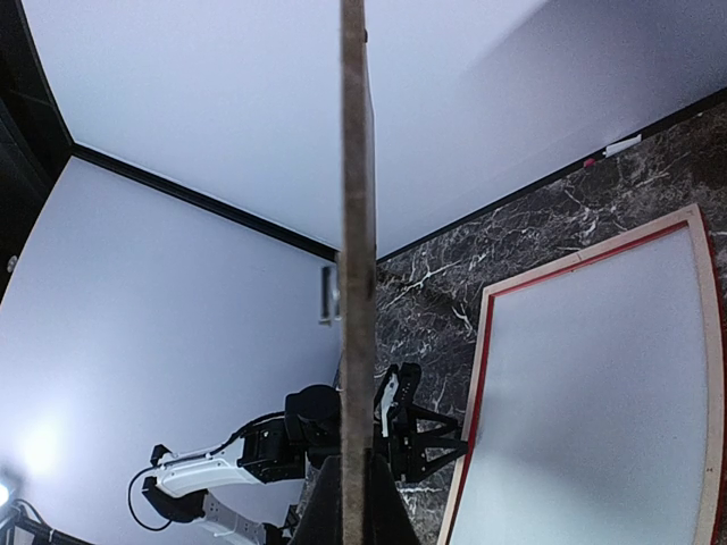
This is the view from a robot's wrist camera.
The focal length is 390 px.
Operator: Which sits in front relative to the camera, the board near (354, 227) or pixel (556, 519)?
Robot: Pretty sure it's the board near (354, 227).
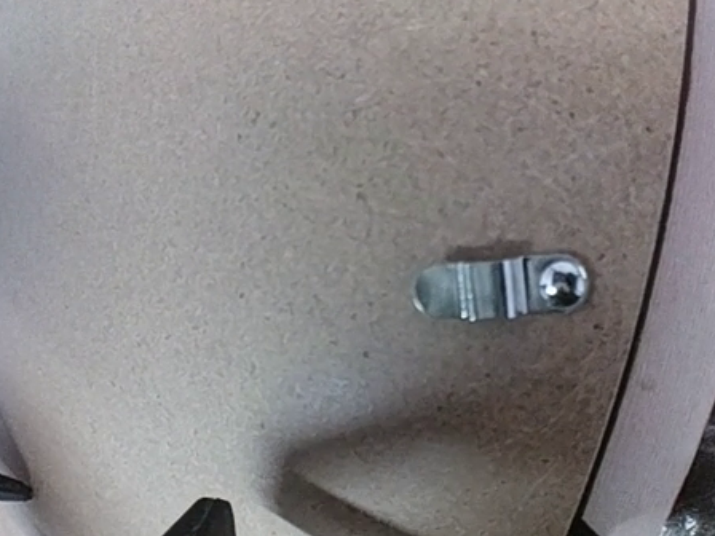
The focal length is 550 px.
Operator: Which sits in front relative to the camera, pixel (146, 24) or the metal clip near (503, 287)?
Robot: Pretty sure it's the metal clip near (503, 287).
